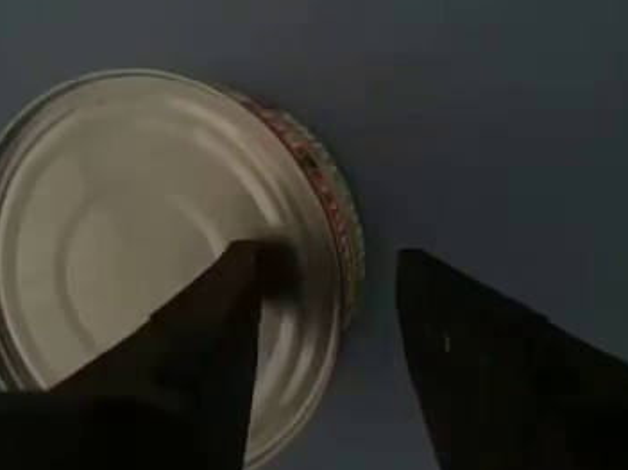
> Is it a move to the right to line the TCP up with the light tuna tin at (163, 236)? (Y/N)
N
> How far forward must the end effector still travel before its fingertips draw even with the light tuna tin? Tell me briefly.
0.4 inches more.
